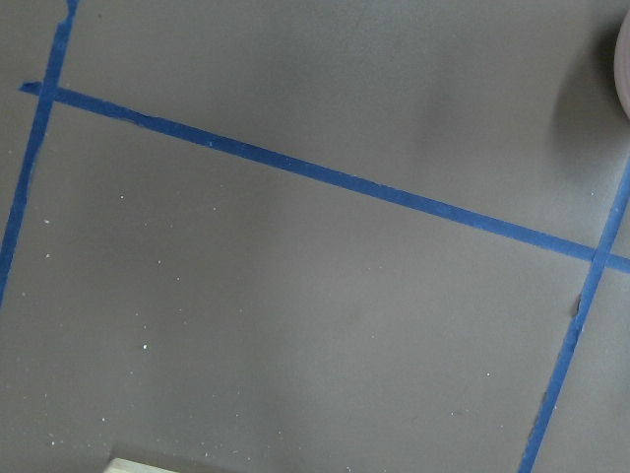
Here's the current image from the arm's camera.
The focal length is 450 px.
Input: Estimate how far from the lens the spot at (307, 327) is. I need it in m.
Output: 0.324 m
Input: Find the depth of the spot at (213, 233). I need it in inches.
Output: 12.4 in
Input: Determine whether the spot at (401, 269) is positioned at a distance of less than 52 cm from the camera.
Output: yes
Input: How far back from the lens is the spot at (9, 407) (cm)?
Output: 32.3 cm
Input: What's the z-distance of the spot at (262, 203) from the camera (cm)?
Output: 31.5 cm
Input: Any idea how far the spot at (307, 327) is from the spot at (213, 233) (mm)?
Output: 94 mm
